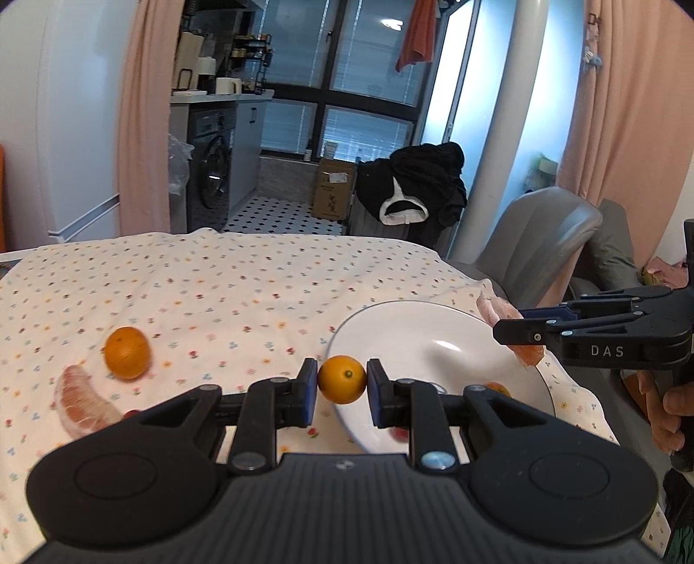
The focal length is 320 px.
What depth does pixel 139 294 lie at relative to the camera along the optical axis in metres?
0.296

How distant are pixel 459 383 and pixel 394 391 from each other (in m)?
0.202

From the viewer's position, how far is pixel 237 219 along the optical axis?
223.2cm

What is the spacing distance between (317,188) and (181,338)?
2.290 m

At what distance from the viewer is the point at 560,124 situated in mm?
962

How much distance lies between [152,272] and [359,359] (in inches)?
10.27

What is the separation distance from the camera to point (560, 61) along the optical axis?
808 mm

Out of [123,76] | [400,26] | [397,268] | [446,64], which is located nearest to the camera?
[397,268]

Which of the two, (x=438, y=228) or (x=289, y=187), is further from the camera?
(x=289, y=187)

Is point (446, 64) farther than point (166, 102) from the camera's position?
Yes

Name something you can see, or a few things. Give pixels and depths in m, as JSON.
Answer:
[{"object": "white round ceramic plate", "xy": [433, 347], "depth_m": 0.314}, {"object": "small round orange citrus", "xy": [342, 378], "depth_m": 0.135}, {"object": "counter", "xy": [216, 282], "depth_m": 0.354}]

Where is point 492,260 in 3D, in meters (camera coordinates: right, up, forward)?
(0.595, 0.118, 1.199)

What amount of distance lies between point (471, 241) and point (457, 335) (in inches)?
41.81

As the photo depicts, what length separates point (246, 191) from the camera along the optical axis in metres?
2.410

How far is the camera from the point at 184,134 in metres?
1.248

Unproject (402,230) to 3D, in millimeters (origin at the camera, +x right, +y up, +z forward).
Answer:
(231, 237, 1258)

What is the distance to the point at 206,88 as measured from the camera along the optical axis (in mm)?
1530

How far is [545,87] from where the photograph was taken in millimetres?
893
